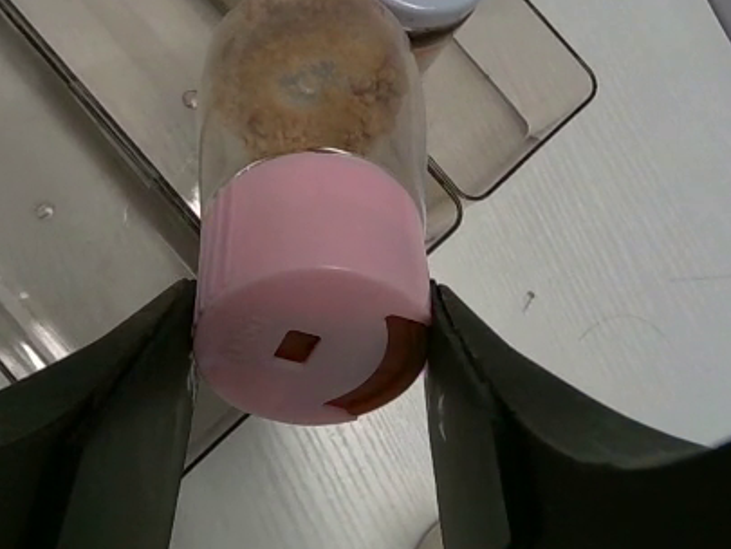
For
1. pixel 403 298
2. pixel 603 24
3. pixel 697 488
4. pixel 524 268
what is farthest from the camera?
pixel 603 24

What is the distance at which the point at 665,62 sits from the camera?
359 mm

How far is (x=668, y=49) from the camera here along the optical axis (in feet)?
1.18

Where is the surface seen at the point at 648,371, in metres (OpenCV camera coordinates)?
(0.134, 0.045, 0.341)

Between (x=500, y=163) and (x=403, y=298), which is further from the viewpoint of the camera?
(x=500, y=163)

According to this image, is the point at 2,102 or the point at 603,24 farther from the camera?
the point at 603,24

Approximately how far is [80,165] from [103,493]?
0.783 feet

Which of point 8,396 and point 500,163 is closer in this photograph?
point 8,396

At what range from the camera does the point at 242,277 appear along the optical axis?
12.1 cm

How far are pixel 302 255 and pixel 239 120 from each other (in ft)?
0.15

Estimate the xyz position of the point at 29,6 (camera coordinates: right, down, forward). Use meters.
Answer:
(-0.146, -0.117, 0.294)

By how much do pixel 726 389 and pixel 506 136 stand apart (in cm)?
16.2

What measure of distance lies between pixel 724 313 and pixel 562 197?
100 millimetres

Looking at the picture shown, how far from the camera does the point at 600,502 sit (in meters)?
0.05

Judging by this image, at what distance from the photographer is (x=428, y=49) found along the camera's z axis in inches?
10.24

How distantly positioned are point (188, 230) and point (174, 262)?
0.01m

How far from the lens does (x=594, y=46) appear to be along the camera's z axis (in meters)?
0.35

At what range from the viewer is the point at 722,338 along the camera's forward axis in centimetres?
35.1

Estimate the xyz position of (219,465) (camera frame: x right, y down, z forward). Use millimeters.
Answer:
(-60, 78, 296)

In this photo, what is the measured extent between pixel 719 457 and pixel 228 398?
0.11m

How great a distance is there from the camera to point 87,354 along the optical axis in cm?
10.2

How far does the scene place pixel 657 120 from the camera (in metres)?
0.35

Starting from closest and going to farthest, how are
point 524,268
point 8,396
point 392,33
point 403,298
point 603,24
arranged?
point 8,396
point 403,298
point 392,33
point 524,268
point 603,24
